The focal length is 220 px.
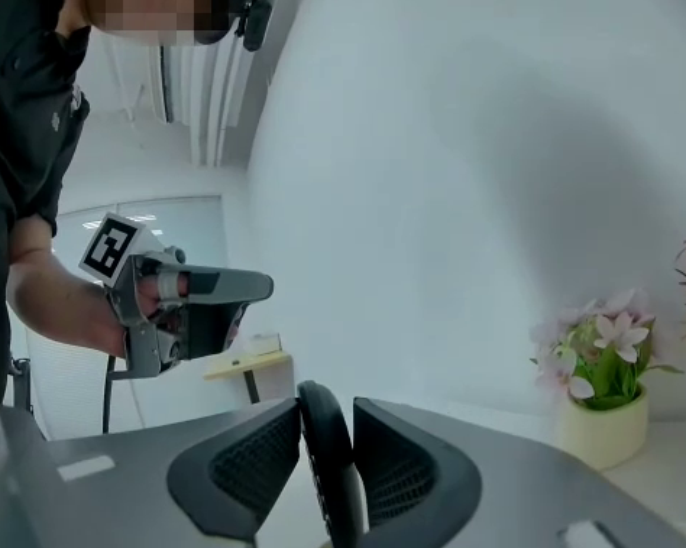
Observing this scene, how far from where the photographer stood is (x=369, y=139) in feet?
1.90

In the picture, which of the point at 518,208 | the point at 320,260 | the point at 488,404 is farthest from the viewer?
the point at 320,260

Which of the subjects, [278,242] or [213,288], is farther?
[278,242]

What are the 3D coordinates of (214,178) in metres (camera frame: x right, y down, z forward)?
(-1.312, -1.020, 1.992)

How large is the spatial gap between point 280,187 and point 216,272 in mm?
1257

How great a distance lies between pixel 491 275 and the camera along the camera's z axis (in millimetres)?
353

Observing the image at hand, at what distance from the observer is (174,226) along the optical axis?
1.76 meters

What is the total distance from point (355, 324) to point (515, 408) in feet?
1.71

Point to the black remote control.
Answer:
(329, 506)

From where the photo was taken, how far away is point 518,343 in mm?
309

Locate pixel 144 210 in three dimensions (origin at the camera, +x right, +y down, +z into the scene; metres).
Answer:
(-1.904, -0.664, 1.627)

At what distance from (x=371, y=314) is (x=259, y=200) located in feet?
5.04

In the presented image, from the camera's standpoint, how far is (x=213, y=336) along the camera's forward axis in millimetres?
211

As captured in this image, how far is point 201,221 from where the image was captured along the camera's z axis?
6.222 feet

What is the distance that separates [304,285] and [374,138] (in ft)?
2.44

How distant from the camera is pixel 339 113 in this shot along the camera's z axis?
2.250 feet

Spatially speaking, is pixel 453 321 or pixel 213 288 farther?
pixel 453 321

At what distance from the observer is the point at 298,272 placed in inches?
45.35
